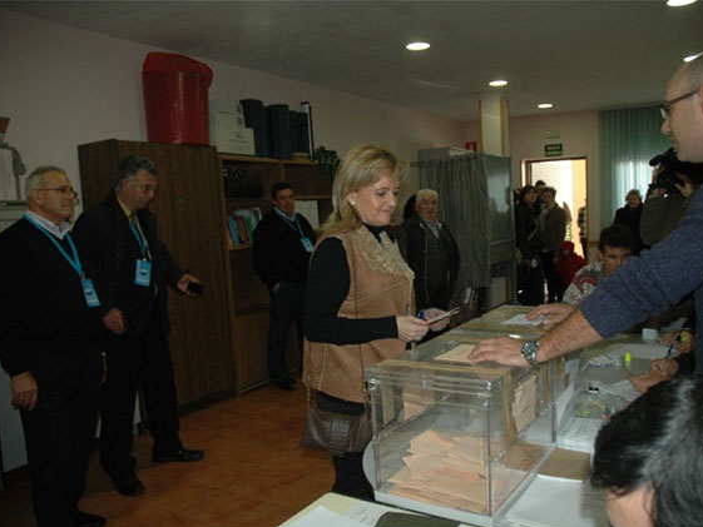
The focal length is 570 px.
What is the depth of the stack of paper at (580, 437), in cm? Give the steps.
Opposite edges: (557, 445), (604, 419)
Physical span ≈ 14.7 cm
Span in pixels = √((604 - 557)² + (445 - 419)²) = 54 px
Distance = focal length · physical span / span in pixels = 570 · 14.7 / 54 = 155.2 cm
